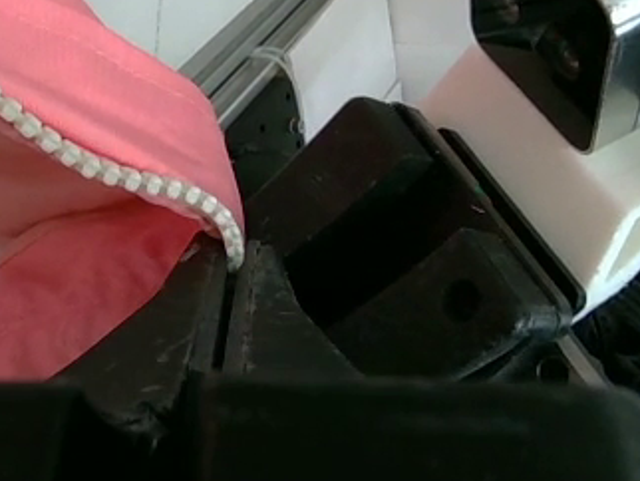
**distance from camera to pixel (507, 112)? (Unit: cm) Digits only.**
16.2

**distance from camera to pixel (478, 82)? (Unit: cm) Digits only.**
16.8

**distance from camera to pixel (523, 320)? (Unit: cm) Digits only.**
13.6

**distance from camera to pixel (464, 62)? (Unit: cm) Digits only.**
17.2

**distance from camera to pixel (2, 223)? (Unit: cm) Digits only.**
17.1

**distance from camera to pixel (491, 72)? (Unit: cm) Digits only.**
16.5

